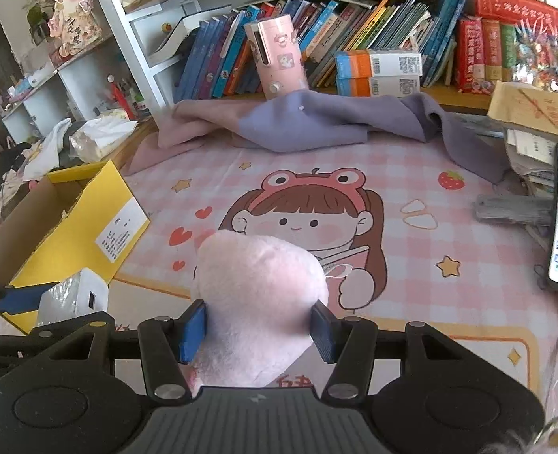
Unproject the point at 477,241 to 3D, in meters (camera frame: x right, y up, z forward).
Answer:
(0.211, -0.013, 0.260)

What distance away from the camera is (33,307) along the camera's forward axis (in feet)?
0.483

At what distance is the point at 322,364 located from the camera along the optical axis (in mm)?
218

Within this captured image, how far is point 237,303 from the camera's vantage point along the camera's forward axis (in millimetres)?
122

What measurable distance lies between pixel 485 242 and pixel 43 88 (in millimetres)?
1489

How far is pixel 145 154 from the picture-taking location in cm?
52.4

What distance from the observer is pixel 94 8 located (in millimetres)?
432

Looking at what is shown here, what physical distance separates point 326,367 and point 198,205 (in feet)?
0.942

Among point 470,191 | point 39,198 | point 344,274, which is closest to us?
point 344,274

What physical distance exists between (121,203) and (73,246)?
92 millimetres

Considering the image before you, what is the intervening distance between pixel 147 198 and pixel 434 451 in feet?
1.635

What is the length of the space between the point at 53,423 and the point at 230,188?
39.6cm

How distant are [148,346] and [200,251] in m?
0.075

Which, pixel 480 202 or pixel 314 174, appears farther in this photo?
pixel 314 174

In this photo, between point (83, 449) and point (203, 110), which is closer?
point (83, 449)

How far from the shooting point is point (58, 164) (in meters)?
0.644

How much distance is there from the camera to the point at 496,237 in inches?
10.03

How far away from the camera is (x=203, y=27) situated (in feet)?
1.652

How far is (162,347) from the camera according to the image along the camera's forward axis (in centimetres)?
7.2

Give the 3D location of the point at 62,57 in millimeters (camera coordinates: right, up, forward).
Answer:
(-626, 515, 585)

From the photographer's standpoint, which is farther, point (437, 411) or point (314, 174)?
point (314, 174)

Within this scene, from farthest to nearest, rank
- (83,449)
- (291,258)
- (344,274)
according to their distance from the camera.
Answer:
(344,274) → (291,258) → (83,449)

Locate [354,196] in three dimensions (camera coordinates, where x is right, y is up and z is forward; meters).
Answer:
(0.092, 0.037, 0.349)
